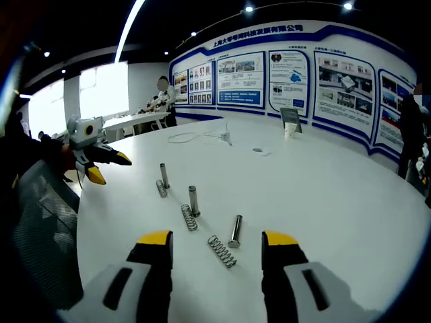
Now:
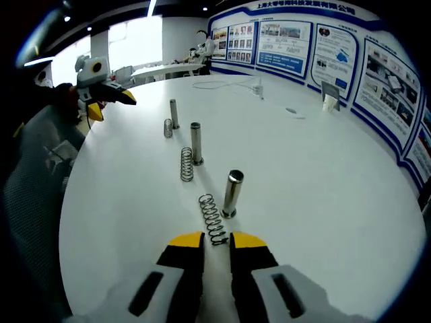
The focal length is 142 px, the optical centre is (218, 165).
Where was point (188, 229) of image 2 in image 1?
[207, 262]
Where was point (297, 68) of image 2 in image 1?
[255, 100]
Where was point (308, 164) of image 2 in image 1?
[280, 194]
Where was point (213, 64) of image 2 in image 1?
[177, 109]
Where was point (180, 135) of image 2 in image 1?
[174, 194]
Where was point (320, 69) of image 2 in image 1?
[277, 95]
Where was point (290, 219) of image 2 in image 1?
hidden
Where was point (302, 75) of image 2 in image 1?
[261, 105]
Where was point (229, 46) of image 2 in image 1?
[190, 90]
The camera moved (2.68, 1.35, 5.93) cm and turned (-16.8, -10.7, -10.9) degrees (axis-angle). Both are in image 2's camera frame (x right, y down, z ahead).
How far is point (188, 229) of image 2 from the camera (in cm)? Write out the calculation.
Match in image 1: (207, 262)
Lens distortion: too large to triangulate
Estimated depth: about 12.6 cm
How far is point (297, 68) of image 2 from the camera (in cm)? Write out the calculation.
Match in image 1: (255, 100)
Lens distortion: too large to triangulate
Estimated depth: about 157.4 cm
